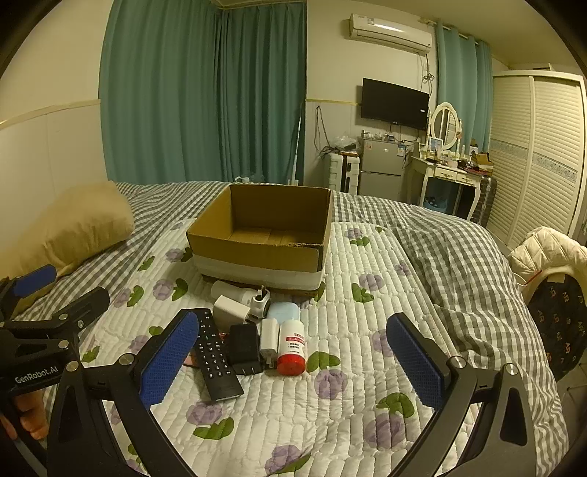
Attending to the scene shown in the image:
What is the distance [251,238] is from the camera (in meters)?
0.460

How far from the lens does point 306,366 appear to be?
0.826 feet

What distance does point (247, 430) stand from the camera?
0.173 m

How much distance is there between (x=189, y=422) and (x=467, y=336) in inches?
12.87

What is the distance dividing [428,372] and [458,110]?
2609 millimetres

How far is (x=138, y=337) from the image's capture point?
24.8 cm

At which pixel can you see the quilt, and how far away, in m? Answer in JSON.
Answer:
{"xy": [352, 404], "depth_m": 0.202}

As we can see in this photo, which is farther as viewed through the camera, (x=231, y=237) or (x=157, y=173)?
(x=157, y=173)

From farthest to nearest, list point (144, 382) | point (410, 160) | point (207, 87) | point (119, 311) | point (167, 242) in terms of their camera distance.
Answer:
point (410, 160) > point (207, 87) > point (167, 242) > point (119, 311) > point (144, 382)

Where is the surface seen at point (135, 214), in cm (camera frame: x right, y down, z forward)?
(-43.7, -8.8, 51.1)

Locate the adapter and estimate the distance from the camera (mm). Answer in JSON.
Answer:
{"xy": [244, 349], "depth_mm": 247}

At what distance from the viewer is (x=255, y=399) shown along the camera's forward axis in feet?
0.687

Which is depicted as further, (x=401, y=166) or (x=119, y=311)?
(x=401, y=166)

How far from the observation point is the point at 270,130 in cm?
201.3

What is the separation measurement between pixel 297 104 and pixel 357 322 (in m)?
2.214

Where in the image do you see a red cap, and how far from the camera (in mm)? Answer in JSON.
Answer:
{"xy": [291, 366], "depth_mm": 235}

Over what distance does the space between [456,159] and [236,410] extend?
7.905 ft

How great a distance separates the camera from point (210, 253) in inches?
12.52

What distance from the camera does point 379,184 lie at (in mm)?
1852

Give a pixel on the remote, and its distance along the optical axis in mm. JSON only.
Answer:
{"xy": [215, 358], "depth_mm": 234}

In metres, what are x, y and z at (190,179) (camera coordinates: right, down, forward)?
(-0.808, -0.529, 1.594)
